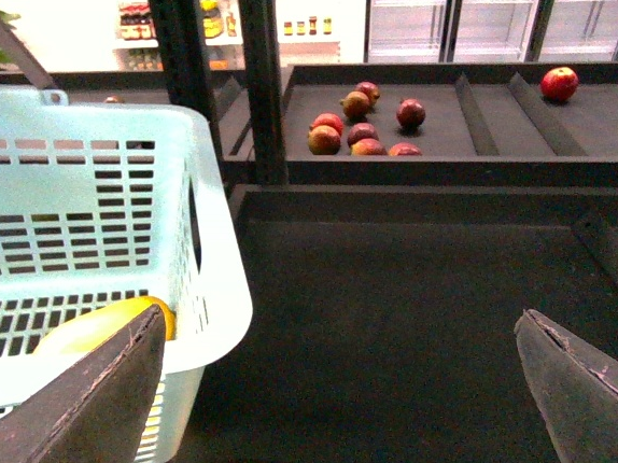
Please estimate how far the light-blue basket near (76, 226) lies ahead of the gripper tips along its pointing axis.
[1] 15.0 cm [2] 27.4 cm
2
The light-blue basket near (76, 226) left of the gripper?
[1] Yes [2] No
1
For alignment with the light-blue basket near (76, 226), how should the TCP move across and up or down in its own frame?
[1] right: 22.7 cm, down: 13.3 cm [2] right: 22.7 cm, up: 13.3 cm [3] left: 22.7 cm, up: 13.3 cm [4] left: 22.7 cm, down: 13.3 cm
4
